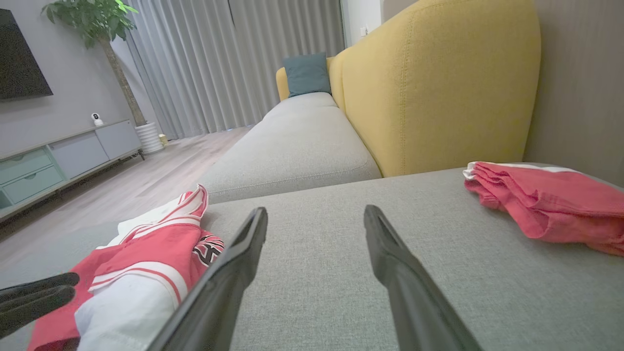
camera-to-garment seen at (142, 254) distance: 25cm
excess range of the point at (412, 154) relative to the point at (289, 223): 20cm
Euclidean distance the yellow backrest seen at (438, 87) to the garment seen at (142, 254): 56cm
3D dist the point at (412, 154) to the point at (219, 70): 374cm
